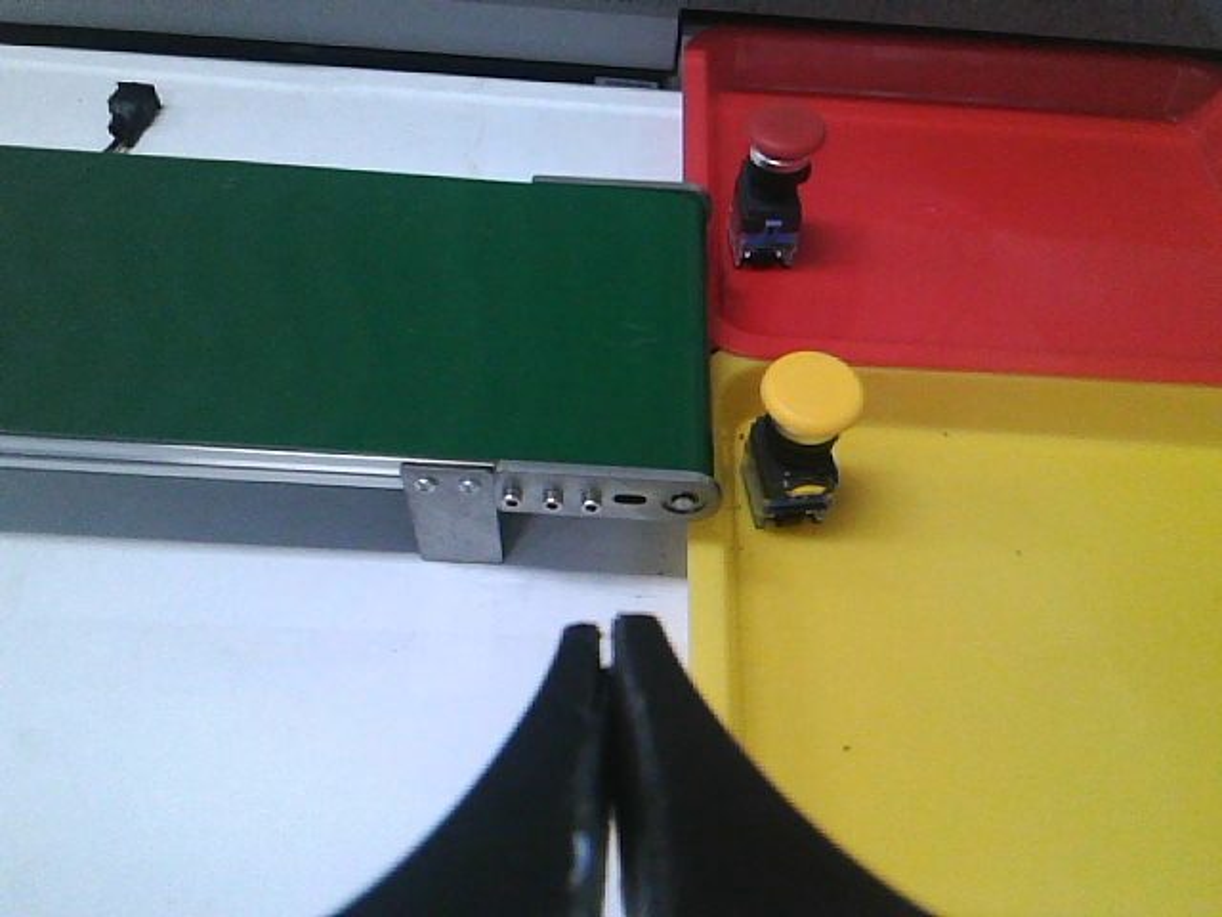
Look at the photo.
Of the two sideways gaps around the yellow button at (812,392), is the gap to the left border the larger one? yes
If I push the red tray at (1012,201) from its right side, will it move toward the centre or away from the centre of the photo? toward the centre
